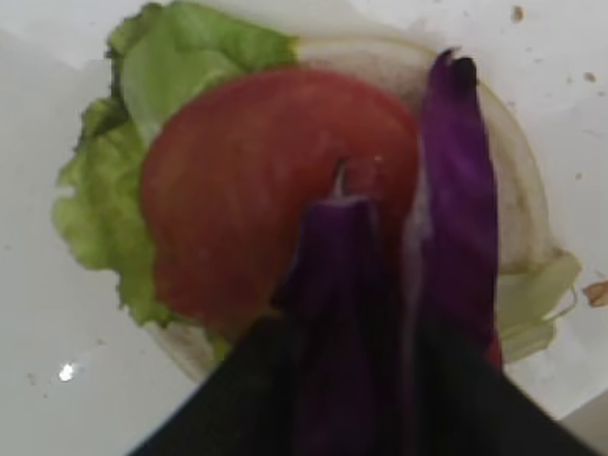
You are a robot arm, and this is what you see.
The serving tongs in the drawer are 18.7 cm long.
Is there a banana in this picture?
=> No, there isn't.
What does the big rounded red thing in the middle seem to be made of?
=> It seems to be soft, moist vegetable flesh, like tomato.
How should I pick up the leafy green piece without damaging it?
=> Pinch it lightly by an edge, since the leaf could tear or bruise.
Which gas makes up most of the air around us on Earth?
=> Nitrogen makes up most of Earth's air.
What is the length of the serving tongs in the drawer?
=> The serving tongs in the drawer are 18.7 cm long.
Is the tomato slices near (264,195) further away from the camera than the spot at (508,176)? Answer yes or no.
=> No
